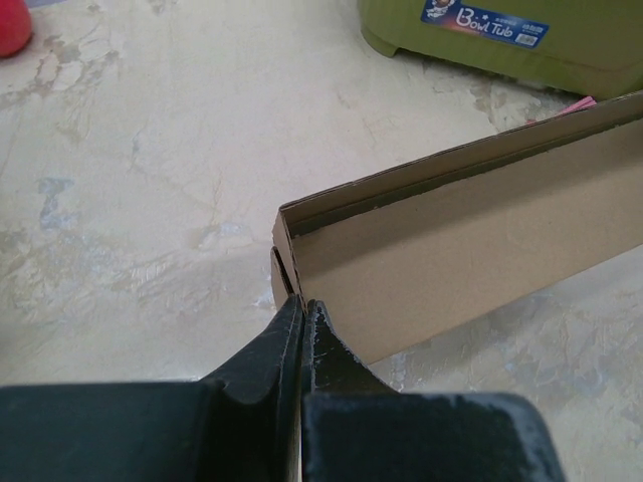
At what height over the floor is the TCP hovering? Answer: Approximately 0.192 m
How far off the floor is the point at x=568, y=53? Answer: Approximately 0.069 m
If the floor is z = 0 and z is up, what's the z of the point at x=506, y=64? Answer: Approximately 0.038 m
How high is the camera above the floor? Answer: Approximately 0.339 m
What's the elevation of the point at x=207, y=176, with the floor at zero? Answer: Approximately 0.000 m
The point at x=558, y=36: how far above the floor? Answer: Approximately 0.086 m
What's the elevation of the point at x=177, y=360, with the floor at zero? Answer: Approximately 0.000 m
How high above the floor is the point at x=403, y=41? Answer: Approximately 0.033 m
